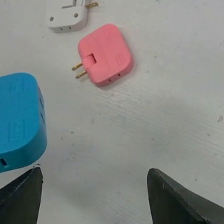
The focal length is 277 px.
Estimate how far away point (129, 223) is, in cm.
30.5
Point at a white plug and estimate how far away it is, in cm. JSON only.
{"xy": [68, 5], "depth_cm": 35.2}
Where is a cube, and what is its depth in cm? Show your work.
Position in the image: (105, 55)
Opposite edges: (88, 34), (112, 82)
Apparent size = sqrt((112 - 88)**2 + (82 - 34)**2) = 54 px
True size ~ 6.8 cm
Depth = focal length * true size / apparent size = 277 * 6.8 / 54 = 34.9 cm
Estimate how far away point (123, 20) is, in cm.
33.8
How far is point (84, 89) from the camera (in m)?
0.346
